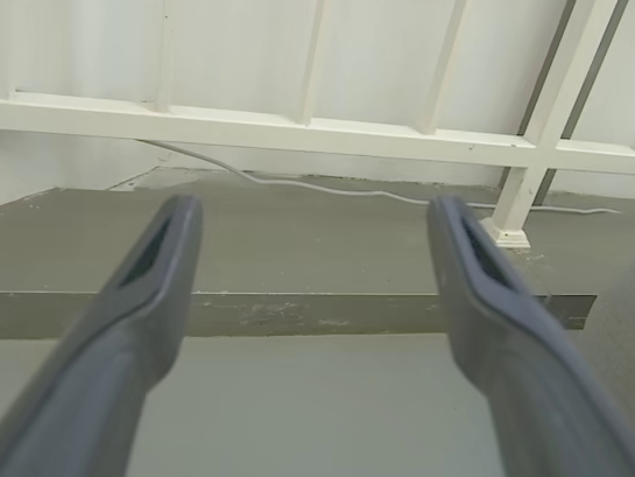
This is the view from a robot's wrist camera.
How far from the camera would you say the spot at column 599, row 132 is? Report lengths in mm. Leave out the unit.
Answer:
1095
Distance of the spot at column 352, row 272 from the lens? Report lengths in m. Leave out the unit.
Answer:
0.815
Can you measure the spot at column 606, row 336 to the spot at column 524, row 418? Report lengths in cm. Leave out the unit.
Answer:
66.6
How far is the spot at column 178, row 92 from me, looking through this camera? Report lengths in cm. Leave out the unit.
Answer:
94.0
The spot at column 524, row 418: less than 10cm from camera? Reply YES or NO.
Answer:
YES
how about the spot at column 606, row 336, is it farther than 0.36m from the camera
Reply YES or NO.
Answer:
YES
